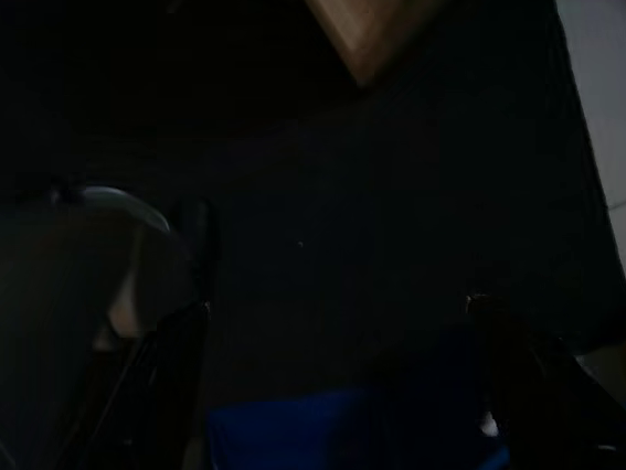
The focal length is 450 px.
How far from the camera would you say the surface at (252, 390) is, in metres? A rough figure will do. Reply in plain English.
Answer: The depth of the surface at (252, 390) is 0.66 m.
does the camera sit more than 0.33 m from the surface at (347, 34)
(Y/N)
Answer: Y
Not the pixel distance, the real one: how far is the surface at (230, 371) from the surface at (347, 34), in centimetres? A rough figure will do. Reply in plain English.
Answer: The direct distance between the surface at (230, 371) and the surface at (347, 34) works out to 49 cm.
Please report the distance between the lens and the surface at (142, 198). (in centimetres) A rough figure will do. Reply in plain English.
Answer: The distance between the lens and the surface at (142, 198) is 61 cm.
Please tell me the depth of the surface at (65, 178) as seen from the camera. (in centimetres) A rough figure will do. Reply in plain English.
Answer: The surface at (65, 178) lies at roughly 60 cm from the camera.
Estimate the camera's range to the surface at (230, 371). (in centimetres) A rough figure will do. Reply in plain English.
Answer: Relative to the camera, the surface at (230, 371) sits at a depth of 66 cm.
